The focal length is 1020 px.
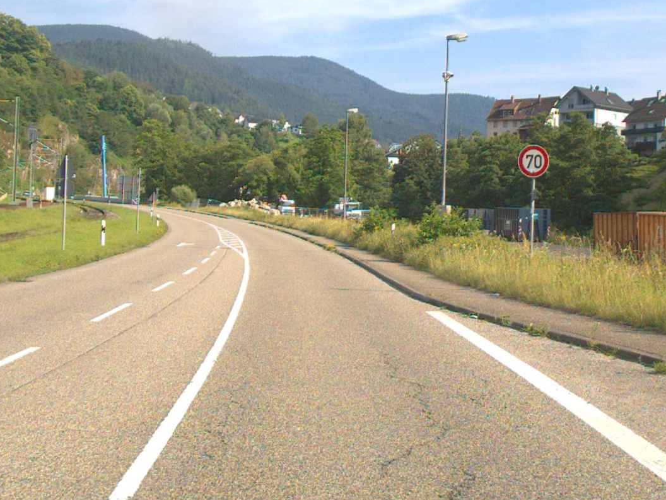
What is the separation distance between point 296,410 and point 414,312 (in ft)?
29.2

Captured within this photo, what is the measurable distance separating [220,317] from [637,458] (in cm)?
1071

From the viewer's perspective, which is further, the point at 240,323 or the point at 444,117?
the point at 444,117

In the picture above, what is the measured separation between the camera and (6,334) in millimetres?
14339

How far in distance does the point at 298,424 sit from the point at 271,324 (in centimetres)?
770

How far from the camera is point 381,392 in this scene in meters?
9.32

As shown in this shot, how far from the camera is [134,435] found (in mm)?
7472

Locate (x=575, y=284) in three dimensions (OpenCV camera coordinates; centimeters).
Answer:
(401, 54, 1674)

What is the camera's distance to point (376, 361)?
37.4ft

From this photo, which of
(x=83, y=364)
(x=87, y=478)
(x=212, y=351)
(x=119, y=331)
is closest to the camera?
(x=87, y=478)

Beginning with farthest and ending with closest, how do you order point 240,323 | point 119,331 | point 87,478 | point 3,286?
point 3,286 → point 240,323 → point 119,331 → point 87,478

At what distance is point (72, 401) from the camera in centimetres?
891

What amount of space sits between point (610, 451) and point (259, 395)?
11.5 ft

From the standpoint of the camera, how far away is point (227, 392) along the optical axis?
9.52 meters

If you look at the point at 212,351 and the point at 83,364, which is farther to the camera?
the point at 212,351

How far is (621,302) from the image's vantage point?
14.8 meters

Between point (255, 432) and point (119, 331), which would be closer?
point (255, 432)

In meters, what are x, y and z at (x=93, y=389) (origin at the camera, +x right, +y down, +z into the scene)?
(-2.24, 1.24, 9.66)

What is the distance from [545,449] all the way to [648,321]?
708 centimetres

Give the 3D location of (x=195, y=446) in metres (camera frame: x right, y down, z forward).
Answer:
(-0.95, 1.30, 7.17)

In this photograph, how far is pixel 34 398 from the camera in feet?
30.3

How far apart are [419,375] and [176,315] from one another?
7638 millimetres

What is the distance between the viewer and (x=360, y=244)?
45990 millimetres
